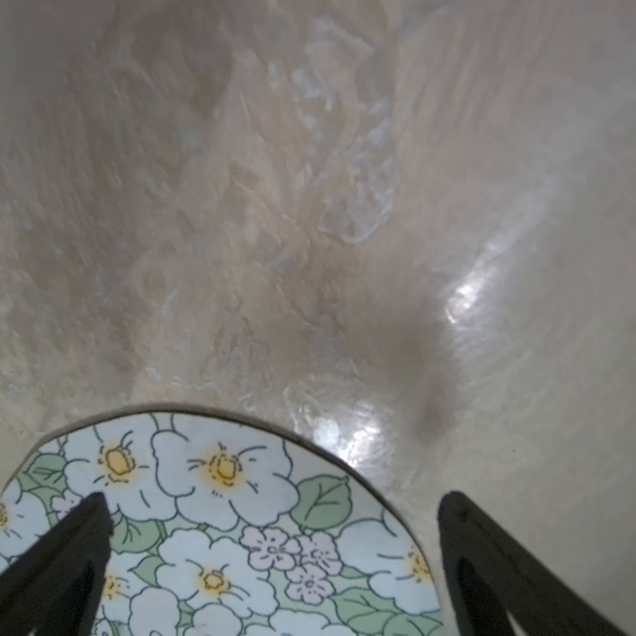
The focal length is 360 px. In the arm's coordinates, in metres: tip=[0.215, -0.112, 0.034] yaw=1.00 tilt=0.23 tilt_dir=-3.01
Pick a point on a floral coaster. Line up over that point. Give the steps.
Floral coaster: pixel (258, 544)
Spot straight below the gripper: (290, 445)
Gap right in the image ≈ -0.011 m
Gap up in the image ≈ -0.042 m
Image right, in the arm's axes = (cos(yaw), sin(yaw)) = (cos(1.00), sin(1.00)) = (0.540, 0.841)
Image up, in the arm's axes = (-sin(yaw), cos(yaw)) = (-0.841, 0.540)
Move = gap right * image right + gap up * image up = -0.011 * (0.540, 0.841) + (-0.042) * (-0.841, 0.540) = (0.029, -0.032) m
New position = tip + move = (0.215, -0.112) + (0.029, -0.032) = (0.244, -0.144) m
Distance to move = sqrt(0.029^2 + (-0.032)^2) = 0.043 m
Lined up already (within 0.02 m)? 0.043 >= 0.02, so no
